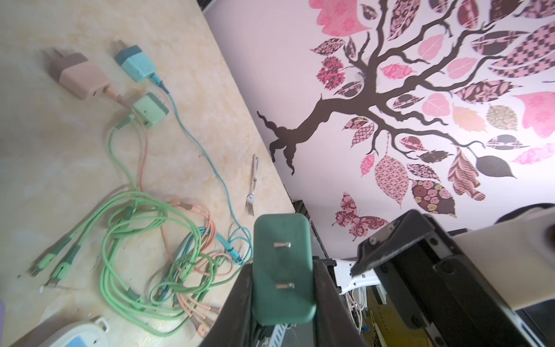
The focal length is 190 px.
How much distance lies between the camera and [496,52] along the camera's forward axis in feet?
1.47

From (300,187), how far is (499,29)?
633 mm

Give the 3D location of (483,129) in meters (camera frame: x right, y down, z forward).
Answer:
(0.519, -0.083, 0.496)

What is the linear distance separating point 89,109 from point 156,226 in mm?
180

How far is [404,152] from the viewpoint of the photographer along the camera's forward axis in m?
0.58

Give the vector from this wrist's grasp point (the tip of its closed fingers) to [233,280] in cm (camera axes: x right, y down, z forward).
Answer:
(-9.3, 16.2, 28.9)

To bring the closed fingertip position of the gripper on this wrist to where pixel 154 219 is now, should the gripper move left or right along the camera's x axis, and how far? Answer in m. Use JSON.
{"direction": "left", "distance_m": 0.181}

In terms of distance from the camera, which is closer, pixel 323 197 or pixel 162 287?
pixel 162 287

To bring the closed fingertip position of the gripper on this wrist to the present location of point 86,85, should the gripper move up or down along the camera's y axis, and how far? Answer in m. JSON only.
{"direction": "up", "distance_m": 0.148}

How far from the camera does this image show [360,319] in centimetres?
61.8

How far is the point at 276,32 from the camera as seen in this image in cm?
60.2

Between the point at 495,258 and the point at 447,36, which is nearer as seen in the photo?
the point at 495,258

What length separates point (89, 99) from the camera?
27.6 cm

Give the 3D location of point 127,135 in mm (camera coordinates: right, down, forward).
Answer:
(-240, -43, 304)

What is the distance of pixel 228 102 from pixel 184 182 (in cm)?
28.1

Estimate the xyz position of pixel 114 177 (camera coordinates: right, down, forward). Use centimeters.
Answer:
(-23.3, 1.7, 27.1)

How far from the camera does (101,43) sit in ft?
1.03

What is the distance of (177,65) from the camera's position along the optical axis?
0.44 meters

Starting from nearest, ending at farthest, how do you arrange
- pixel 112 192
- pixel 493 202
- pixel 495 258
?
1. pixel 495 258
2. pixel 112 192
3. pixel 493 202

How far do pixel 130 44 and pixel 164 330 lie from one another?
0.45 meters

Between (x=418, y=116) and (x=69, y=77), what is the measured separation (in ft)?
2.34

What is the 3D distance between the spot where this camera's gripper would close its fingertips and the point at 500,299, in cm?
15.8

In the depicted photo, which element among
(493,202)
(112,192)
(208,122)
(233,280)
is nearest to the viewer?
(112,192)

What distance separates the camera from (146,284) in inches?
10.37

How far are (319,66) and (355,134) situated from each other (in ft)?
0.74

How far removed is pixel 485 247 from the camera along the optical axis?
0.15 m

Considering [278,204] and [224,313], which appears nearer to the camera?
[224,313]
